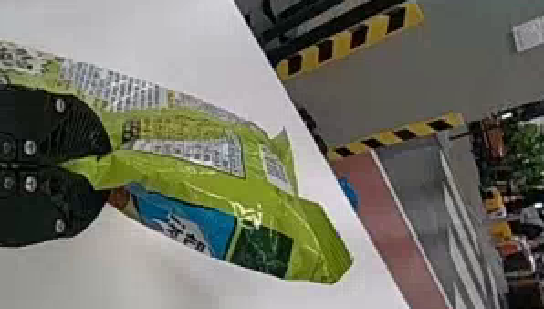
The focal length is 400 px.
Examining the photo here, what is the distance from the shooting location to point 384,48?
2.105m

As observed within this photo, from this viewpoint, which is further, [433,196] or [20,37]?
[433,196]

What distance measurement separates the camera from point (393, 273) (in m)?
3.185

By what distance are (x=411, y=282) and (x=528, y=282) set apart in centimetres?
753.6

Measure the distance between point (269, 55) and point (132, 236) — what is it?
1.209 m

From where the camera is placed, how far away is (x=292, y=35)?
2.661 m

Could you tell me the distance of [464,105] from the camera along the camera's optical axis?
2146 mm

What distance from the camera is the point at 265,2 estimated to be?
8.141 ft

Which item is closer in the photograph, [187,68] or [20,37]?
[20,37]

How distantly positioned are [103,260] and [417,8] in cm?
202.9

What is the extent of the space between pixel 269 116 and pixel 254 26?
1.738m

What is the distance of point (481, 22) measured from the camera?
191.6cm

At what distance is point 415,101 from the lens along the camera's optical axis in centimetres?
220.7

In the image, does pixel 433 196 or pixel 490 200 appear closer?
pixel 433 196

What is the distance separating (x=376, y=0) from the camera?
1.254 meters

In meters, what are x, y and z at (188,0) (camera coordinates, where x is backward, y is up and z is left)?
(-0.470, 0.184, 0.100)

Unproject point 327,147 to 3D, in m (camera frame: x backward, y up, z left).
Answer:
(-2.517, 0.044, -0.336)

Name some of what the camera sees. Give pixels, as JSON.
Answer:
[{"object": "green snack bag", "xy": [269, 220]}]
